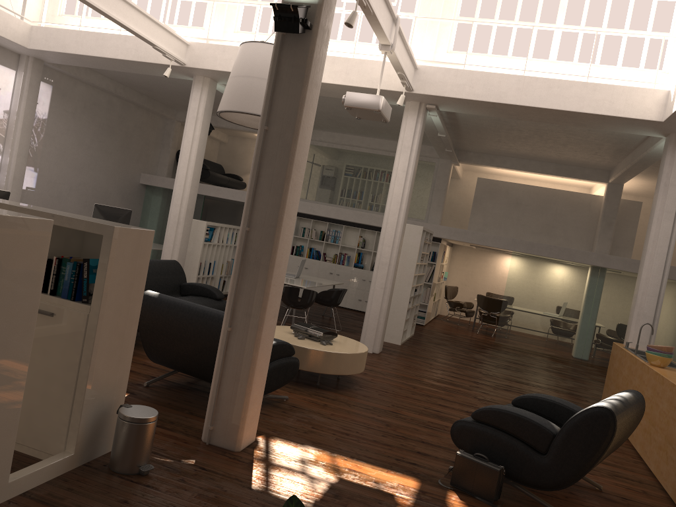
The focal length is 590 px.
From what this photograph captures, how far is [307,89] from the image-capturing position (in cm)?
537

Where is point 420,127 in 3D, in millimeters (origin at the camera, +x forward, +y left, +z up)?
(11447, -1620, 2459)

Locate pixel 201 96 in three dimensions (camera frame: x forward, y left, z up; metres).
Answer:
(12.72, 2.98, 3.41)

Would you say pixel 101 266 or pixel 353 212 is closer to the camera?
pixel 101 266

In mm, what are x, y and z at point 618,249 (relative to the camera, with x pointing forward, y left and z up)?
(16757, -8021, 123)

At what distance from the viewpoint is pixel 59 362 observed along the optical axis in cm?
457

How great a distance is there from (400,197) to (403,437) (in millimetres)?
5685

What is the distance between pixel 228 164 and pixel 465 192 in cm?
956

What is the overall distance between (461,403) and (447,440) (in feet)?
6.52

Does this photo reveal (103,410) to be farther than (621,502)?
No

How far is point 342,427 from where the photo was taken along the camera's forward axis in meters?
6.73

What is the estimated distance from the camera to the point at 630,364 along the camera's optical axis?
9225mm

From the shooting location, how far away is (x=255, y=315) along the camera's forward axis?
5421mm

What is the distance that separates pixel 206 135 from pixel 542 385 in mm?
8824

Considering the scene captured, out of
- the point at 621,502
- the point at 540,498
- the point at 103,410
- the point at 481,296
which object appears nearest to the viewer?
the point at 103,410

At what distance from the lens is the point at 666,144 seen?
34.2 feet

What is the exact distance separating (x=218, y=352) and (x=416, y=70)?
284 inches

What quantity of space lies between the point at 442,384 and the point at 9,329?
7.56 metres

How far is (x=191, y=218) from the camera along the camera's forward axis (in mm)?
13091

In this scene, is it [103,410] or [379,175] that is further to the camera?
[379,175]

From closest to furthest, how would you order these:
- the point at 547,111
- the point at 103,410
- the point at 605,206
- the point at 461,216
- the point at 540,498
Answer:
the point at 103,410 < the point at 540,498 < the point at 547,111 < the point at 605,206 < the point at 461,216

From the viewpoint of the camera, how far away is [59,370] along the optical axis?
4562 mm

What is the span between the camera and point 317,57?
5.46 m
